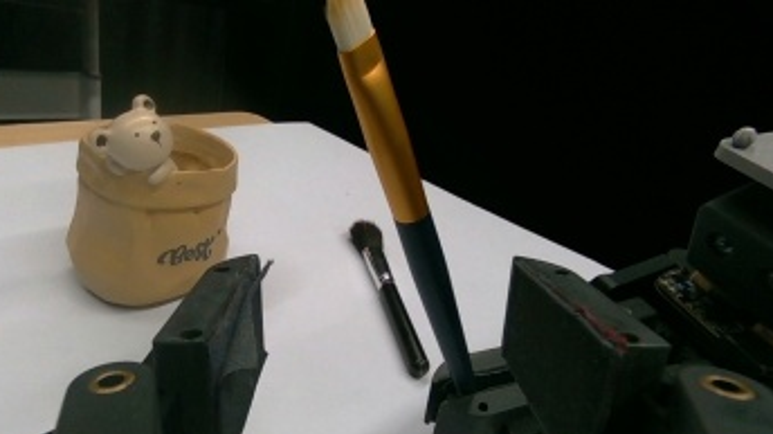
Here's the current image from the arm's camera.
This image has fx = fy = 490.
Work out whether the gold-banded brush or the bear pot is the more distant one. That would be the bear pot.
would the bear pot be more than 90 mm across No.
